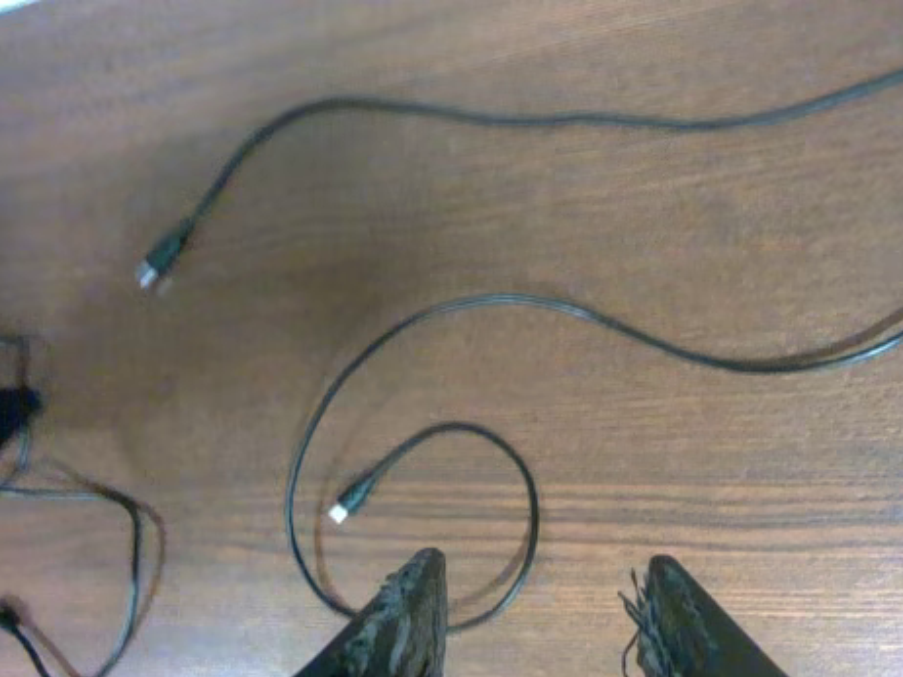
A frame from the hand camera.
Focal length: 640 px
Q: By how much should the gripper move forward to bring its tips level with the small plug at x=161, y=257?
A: 0.312 m
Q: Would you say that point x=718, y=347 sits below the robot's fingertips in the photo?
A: No
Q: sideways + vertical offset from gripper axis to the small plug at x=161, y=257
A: Left 0.247 m / down 0.040 m
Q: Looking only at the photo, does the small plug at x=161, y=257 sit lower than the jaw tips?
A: No
